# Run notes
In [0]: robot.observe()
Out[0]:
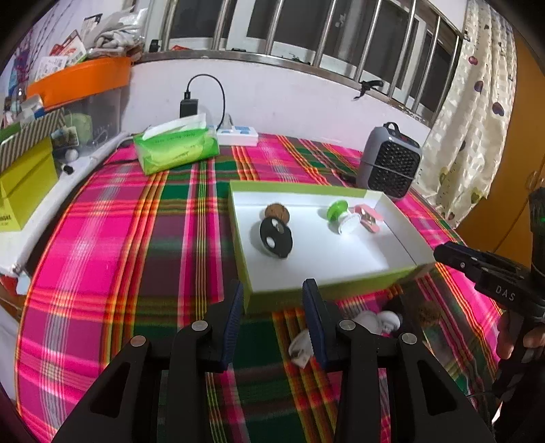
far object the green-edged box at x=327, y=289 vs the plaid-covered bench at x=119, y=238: the plaid-covered bench
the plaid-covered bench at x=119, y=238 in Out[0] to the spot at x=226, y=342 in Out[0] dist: 18 centimeters
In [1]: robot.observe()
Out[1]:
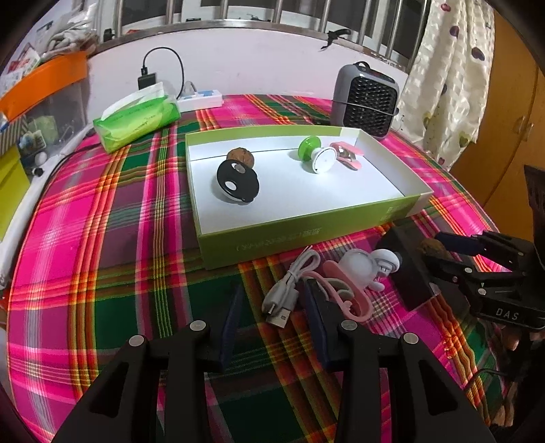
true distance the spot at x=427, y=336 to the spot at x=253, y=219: 17 centimeters
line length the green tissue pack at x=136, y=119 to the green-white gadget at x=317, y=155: 27 centimeters
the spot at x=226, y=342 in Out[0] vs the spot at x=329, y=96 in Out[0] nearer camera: the spot at x=226, y=342 in Out[0]
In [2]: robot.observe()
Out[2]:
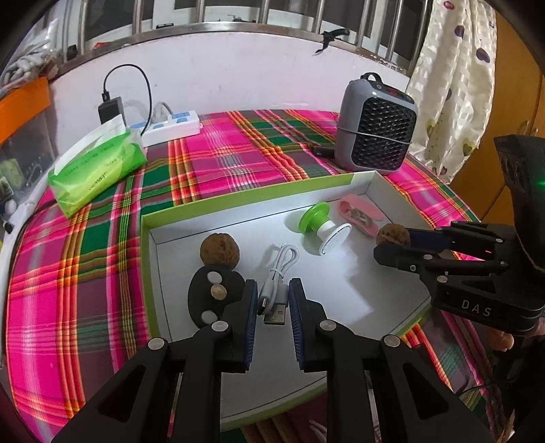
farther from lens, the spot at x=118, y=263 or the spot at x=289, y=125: the spot at x=289, y=125
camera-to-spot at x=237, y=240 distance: 17 centimeters
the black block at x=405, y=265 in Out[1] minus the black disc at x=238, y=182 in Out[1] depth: -4 centimeters
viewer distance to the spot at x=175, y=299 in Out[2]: 13 centimeters
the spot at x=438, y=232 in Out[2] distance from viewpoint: 14 centimeters
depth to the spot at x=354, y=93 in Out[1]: 26 centimeters
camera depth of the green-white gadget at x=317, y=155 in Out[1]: 20 centimeters
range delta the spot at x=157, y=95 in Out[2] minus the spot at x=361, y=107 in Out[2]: 13 centimeters
